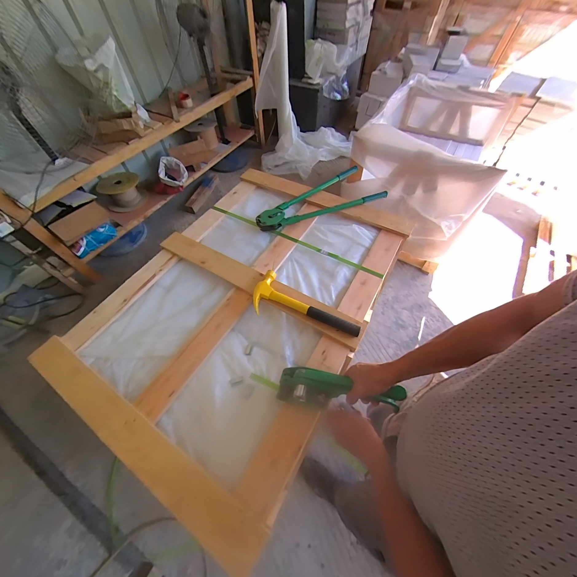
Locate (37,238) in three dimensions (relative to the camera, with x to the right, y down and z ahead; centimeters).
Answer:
(-147.6, -29.6, 142.6)

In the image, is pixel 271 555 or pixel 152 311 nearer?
pixel 152 311

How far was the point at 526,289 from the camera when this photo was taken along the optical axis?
6.423 ft

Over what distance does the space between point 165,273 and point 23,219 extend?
117.6 centimetres

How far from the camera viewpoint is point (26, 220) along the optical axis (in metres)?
1.342

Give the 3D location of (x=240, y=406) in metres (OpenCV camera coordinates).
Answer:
(-0.117, 0.285, 0.588)

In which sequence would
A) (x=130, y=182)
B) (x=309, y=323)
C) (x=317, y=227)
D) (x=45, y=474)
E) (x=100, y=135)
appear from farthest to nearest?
(x=130, y=182) → (x=100, y=135) → (x=45, y=474) → (x=317, y=227) → (x=309, y=323)

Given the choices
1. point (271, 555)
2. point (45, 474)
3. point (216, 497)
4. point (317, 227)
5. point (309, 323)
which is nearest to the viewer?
point (216, 497)

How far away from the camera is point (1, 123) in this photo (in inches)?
53.26

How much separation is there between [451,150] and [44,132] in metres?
2.935

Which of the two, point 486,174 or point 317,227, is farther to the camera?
point 486,174

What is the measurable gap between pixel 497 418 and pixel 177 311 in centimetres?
77.6

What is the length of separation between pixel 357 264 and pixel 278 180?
0.556 meters

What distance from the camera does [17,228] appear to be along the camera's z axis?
1322 mm

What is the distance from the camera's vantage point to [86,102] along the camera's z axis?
5.364ft

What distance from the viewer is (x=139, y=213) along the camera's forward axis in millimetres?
2090

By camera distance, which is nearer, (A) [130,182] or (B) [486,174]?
(B) [486,174]

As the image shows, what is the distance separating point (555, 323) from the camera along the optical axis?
9.28 inches

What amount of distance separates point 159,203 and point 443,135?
8.444 ft

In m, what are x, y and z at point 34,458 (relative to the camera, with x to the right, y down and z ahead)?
(-1.268, 0.849, 1.210)

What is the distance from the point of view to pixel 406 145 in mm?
1317

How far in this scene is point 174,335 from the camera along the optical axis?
72.3cm

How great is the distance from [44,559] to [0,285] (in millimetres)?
1671
